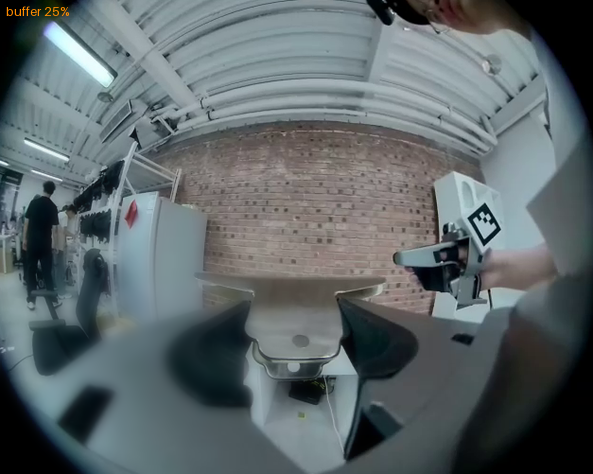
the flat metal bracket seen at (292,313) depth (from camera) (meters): 0.072
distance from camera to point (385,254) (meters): 1.074
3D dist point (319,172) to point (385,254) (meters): 0.893
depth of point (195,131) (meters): 1.337
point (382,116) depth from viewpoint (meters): 1.017
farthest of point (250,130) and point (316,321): point (250,130)
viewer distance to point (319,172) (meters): 1.168
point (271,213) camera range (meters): 1.174
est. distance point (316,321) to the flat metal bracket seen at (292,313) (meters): 0.013
